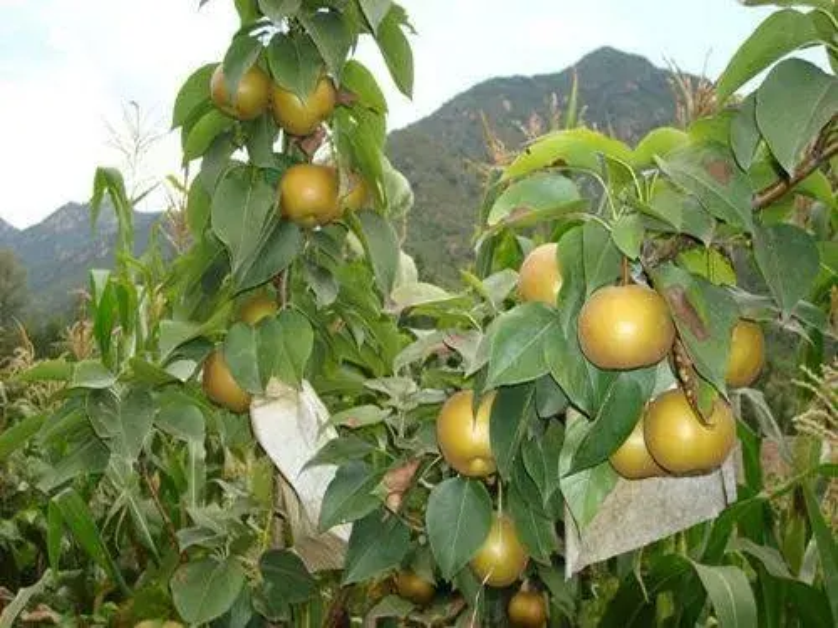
How long is the green leaf near 567,153 in reality in m? 0.11 meters
The sunlit pear near 687,434 — how long is it in m? 0.08 meters
Depth to the green leaf near 567,153, please. (Unit: m) 1.35 meters
Next, the distance between the green leaf near 567,153 and the sunlit pear near 687,434. (Unit: m) 0.27 meters
